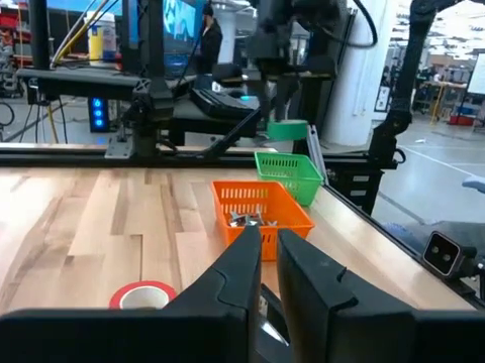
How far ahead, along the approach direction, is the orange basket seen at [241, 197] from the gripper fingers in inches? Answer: 15 inches
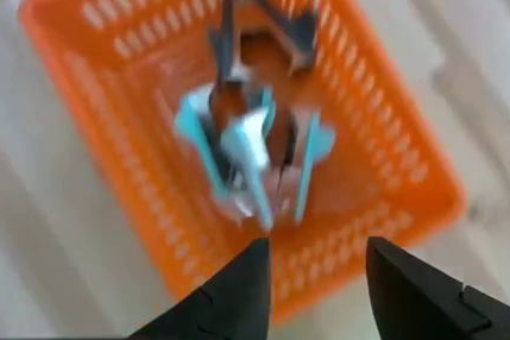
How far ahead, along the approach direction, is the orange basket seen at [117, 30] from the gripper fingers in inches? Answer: 4 inches
